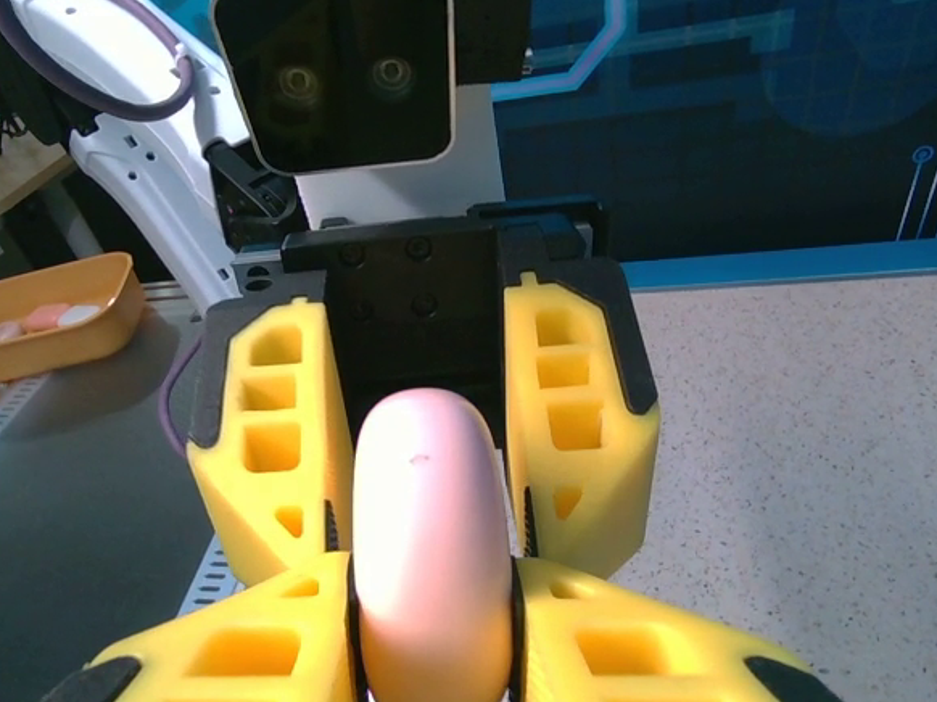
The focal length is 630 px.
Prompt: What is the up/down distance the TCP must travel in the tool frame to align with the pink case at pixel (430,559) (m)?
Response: 0.02 metres up

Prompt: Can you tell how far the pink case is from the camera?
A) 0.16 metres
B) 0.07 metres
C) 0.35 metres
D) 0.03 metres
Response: B)

